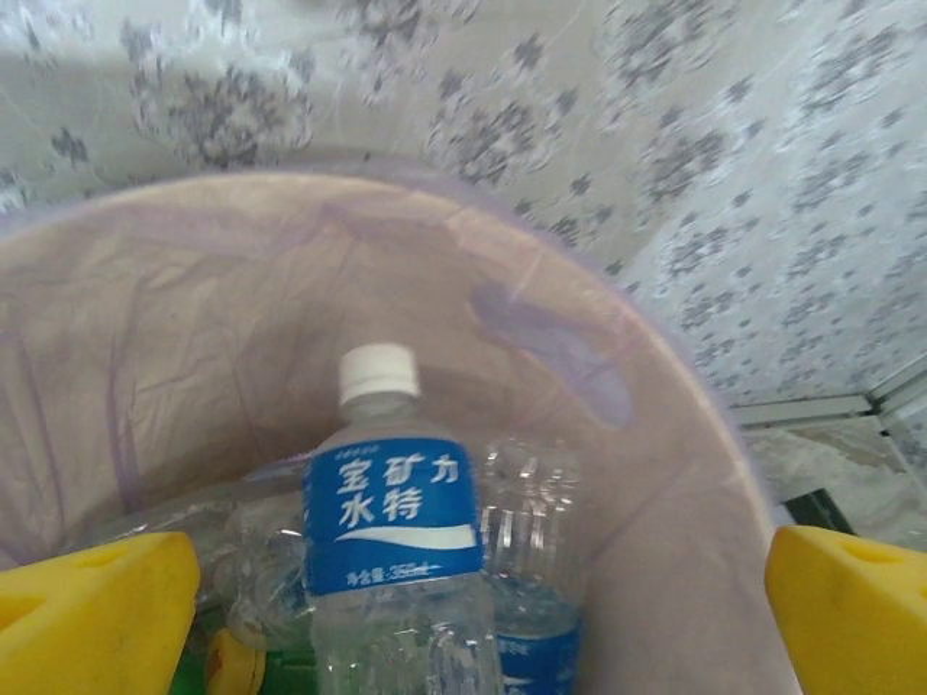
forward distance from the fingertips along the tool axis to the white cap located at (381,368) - 141 mm.
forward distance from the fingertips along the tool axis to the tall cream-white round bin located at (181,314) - 144 mm.
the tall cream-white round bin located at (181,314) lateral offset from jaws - Left by 121 mm.
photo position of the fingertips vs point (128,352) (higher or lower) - Lower.
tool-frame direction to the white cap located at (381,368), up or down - Down.
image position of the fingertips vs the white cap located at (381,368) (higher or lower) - Lower.
